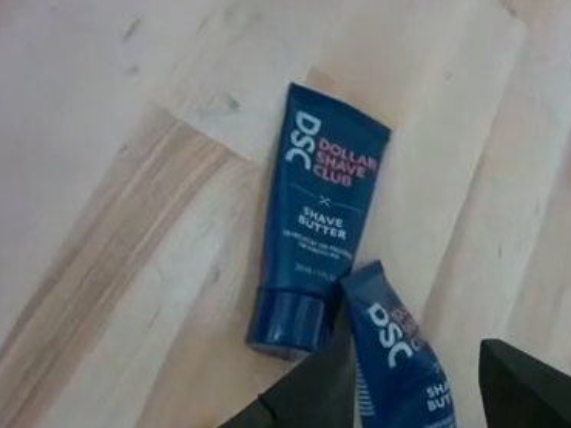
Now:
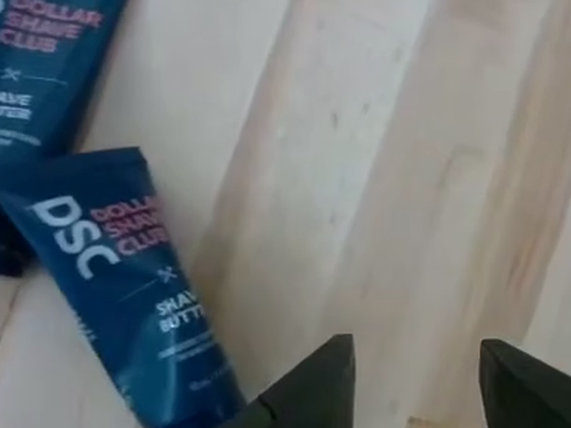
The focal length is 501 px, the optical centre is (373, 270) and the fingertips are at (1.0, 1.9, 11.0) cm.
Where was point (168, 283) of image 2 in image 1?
[438, 373]
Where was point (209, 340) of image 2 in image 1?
[454, 420]
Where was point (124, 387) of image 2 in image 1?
out of view
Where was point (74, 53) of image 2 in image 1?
[363, 188]
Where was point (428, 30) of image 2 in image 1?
[554, 192]
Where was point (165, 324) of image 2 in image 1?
[433, 405]
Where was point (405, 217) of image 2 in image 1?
[536, 325]
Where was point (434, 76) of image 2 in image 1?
[556, 226]
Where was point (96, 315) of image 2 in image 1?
[380, 396]
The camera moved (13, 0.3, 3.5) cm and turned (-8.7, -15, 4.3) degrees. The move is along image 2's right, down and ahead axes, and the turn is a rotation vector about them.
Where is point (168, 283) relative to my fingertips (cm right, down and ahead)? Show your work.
Match in image 1: (438, 373)
Lens distortion: small
With the camera's turn undone = (438, 373) rotated by (8.7, 15, -4.3) degrees = (582, 289)
Parallax in x = 582 - 168 = 414 px
Pixels from centre = 582 - 373 = 209 px
Depth = (focal length × move right - pixels from centre × move ahead) / parallax = (501 × 13 - 209 × 3.5) / 414 = (6513 - 731.5) / 414 = 5781.5 / 414 = 14.0 cm
Right of the camera = (x - centre x) × depth / focal length = (168 - 373) × 14.0 / 501 = -5.7 cm
Down from the camera = (y - centre y) × depth / focal length = (283 - 270) × 14.0 / 501 = 0.4 cm
Offset = (right, down, depth) - fingertips = (-5.7, 0.4, 14.0) - (1.0, 1.9, 11.0) = (-6.7, -1.5, 3.0) cm
Between the fingers? no
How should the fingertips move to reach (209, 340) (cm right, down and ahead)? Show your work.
Match in image 1: (454, 420)
Lens distortion: small
With the camera's turn undone = (454, 420) rotated by (8.7, 15, -4.3) degrees = (602, 337)
Parallax in x = 602 - 209 = 393 px
Pixels from centre = 602 - 373 = 229 px
Depth = (focal length × move right - pixels from centre × move ahead) / parallax = (501 × 13 - 229 × 3.5) / 393 = (6513 - 801.5) / 393 = 5711.5 / 393 = 14.5 cm
Right of the camera = (x - centre x) × depth / focal length = (209 - 373) × 14.5 / 501 = -4.7 cm
Down from the camera = (y - centre y) × depth / focal length = (340 - 270) × 14.5 / 501 = 2.0 cm
Offset = (right, down, depth) - fingertips = (-4.7, 2.0, 14.5) - (1.0, 1.9, 11.0) = (-5.7, 0.1, 3.5) cm
Between the fingers? no
